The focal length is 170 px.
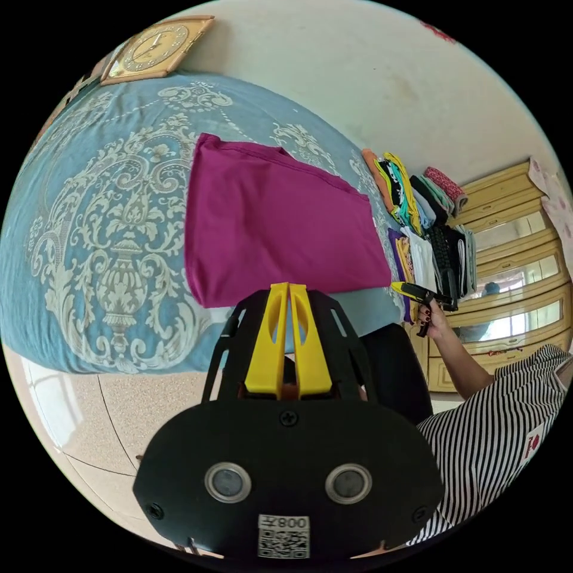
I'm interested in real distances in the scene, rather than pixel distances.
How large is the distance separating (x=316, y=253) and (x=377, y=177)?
3.012ft

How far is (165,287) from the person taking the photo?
21.0 centimetres

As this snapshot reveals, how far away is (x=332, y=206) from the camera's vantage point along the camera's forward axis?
18.99 inches

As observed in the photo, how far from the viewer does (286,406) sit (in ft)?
0.17

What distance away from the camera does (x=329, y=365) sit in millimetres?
70

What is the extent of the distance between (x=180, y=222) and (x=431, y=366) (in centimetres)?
242.2

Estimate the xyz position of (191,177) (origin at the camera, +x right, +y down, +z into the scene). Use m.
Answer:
(-0.190, -0.222, 0.248)

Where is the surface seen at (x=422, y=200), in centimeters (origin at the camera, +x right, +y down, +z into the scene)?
(110.2, -75.4, 100.3)

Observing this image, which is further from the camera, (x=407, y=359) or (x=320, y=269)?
(x=407, y=359)

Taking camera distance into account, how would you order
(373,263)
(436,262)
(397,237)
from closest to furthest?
(373,263) → (397,237) → (436,262)

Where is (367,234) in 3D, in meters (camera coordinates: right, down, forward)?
(0.293, -0.214, 0.569)

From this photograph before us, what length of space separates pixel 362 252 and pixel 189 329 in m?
0.52

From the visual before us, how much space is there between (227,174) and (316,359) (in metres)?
0.37

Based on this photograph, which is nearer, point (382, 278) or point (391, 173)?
point (382, 278)

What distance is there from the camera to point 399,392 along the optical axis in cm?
41.5

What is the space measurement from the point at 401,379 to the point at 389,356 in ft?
0.32

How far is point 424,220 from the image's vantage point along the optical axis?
3.393 feet

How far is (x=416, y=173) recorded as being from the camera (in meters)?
1.06

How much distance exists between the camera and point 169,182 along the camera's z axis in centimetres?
23.3

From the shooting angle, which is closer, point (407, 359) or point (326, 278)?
point (326, 278)

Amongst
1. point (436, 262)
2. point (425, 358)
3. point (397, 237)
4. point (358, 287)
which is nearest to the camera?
point (358, 287)

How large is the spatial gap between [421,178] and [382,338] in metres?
1.48

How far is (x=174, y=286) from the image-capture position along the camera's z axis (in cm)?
21.9
